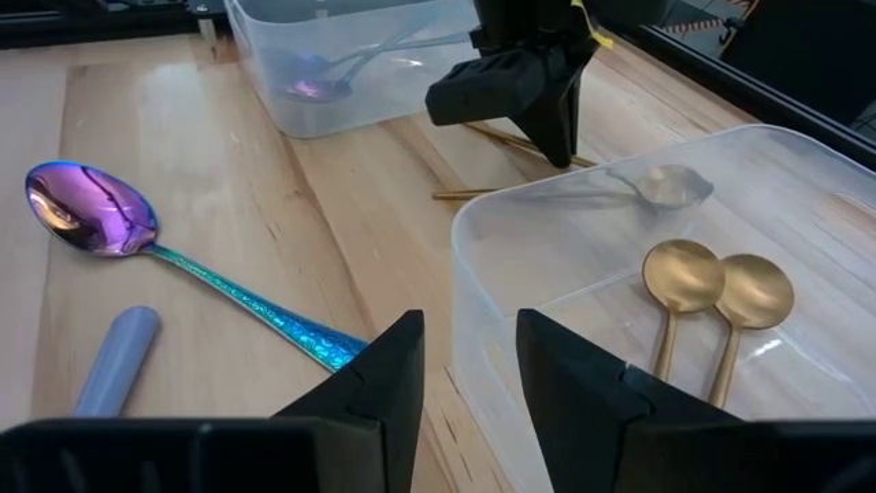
Is the tool tip left of the loose iridescent spoon at (88, 212)? Nope.
what's the forward distance to the loose iridescent spoon at (88, 212) from the fingertips along the gripper's axis To be level with the loose iridescent spoon at (88, 212), the gripper must still advance 114mm.
